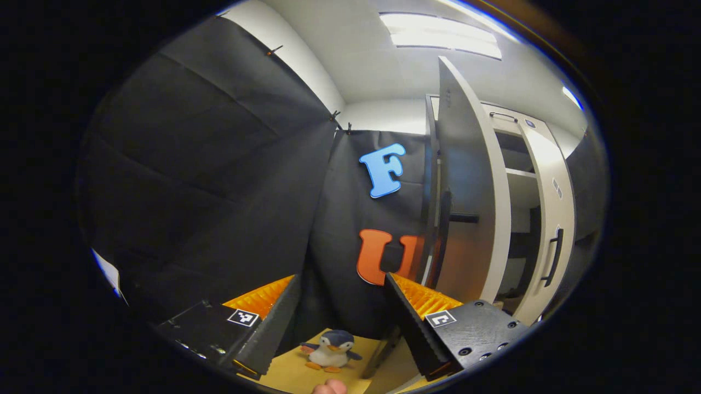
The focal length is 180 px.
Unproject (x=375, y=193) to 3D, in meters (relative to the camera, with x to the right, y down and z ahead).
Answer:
(0.126, -0.027, 0.863)

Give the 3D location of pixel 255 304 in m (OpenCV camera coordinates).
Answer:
(-0.062, 0.079, 0.083)

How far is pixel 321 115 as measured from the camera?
0.846 m

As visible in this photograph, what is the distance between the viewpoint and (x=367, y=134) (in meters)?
1.038

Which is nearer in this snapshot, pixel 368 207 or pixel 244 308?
pixel 244 308

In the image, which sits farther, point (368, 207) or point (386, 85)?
point (386, 85)

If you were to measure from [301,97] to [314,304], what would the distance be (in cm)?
108.1

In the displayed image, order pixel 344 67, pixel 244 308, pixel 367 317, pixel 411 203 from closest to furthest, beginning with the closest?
pixel 244 308
pixel 367 317
pixel 411 203
pixel 344 67

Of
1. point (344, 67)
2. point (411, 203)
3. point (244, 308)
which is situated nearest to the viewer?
point (244, 308)

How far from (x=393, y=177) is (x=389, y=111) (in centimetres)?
127.7

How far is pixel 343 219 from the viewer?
0.791m

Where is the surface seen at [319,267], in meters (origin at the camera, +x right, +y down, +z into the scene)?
(-0.134, 0.337, 0.698)

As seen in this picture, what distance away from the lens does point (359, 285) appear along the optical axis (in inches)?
26.30

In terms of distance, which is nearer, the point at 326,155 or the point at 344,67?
the point at 326,155

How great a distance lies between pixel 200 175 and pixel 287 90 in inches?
20.13

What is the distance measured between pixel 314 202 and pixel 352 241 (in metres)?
0.276

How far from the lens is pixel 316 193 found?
0.839 meters

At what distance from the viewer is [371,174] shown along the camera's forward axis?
35.39 inches

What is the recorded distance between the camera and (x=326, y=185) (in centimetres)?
85.4

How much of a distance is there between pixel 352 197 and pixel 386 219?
0.660 feet

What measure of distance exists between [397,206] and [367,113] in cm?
150.8

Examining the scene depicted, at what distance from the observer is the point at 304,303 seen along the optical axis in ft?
2.187

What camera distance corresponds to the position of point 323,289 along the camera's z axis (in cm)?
67.7
